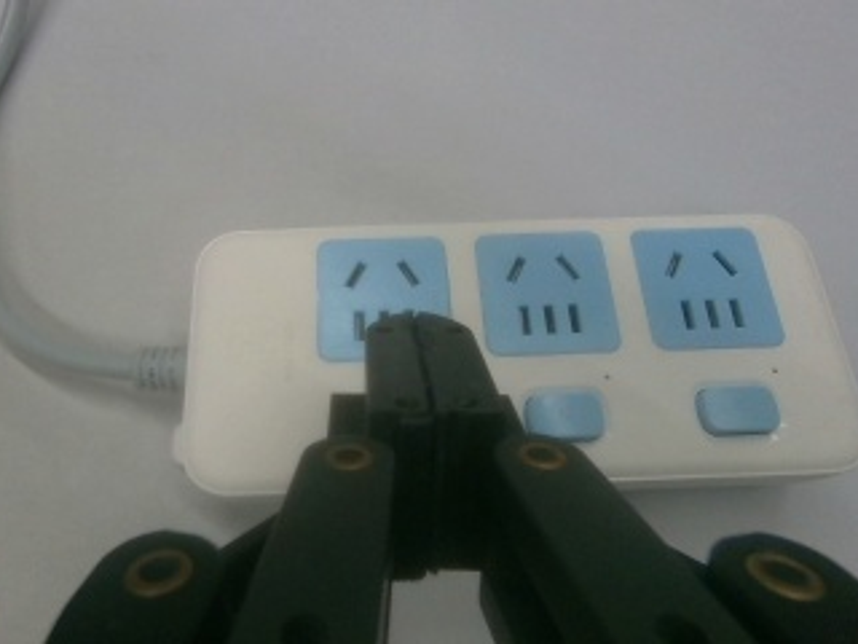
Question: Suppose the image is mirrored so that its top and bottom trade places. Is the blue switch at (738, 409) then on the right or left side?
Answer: right

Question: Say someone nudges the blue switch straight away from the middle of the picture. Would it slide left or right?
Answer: right

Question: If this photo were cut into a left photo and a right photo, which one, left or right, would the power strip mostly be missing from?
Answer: left

